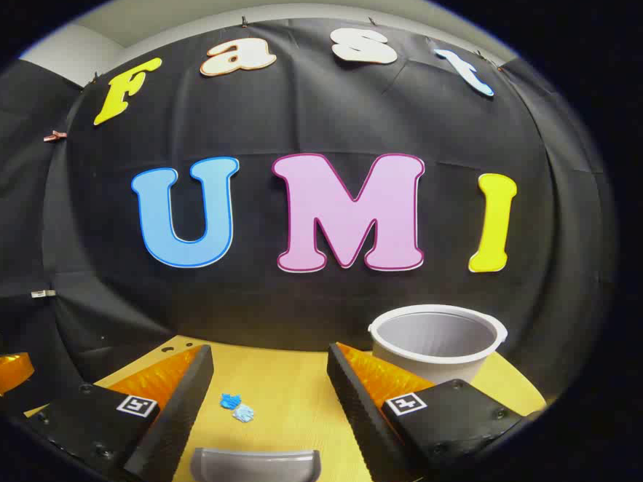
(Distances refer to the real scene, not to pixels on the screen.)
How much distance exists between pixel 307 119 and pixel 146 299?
0.771 m

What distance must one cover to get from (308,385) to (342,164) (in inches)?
24.38

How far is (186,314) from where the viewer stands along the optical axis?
0.586 metres

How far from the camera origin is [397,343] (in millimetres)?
417

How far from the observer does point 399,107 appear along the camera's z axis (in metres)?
0.497

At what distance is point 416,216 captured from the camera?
525mm

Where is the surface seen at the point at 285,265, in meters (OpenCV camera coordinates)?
(-0.083, 0.065, 0.540)

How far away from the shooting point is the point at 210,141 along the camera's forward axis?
1.646ft

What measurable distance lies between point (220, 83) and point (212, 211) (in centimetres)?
44.0

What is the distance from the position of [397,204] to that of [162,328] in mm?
860

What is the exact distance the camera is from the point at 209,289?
563 millimetres

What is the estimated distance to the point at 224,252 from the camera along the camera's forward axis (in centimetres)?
53.7

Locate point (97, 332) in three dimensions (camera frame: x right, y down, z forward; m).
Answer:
(-0.798, 0.394, 0.487)

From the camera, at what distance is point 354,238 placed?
530 mm

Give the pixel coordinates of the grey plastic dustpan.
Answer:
[256, 473]
